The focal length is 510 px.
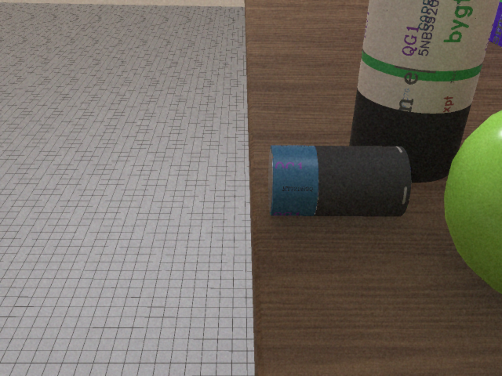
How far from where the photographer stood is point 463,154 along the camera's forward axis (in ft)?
0.605

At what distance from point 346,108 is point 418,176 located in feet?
0.331

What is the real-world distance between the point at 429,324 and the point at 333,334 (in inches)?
1.42

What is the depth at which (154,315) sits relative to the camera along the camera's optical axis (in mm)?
1390

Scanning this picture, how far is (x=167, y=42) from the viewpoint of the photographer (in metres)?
3.574

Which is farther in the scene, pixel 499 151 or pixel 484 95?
pixel 484 95

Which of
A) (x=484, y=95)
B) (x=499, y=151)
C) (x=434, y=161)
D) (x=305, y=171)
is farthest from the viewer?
(x=484, y=95)

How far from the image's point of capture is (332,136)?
31.4 centimetres

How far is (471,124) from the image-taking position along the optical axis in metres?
0.333

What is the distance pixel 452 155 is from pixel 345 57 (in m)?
0.207

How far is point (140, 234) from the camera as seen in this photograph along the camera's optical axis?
1.695m

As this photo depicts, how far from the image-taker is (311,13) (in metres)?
0.586

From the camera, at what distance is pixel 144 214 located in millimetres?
1795

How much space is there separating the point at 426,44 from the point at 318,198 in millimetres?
87

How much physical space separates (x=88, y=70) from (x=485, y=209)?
10.371 ft

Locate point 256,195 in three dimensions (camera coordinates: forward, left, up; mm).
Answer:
(255, -3, -4)

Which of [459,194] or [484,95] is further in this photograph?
[484,95]

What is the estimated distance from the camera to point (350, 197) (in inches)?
8.74

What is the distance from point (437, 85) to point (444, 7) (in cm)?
3.6

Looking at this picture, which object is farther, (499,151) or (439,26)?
(439,26)

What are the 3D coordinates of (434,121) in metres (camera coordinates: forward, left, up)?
(0.250, -0.091, 0.033)

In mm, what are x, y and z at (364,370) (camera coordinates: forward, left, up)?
(166, -37, -60)

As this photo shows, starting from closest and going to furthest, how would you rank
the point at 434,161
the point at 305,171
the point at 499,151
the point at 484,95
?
1. the point at 499,151
2. the point at 305,171
3. the point at 434,161
4. the point at 484,95
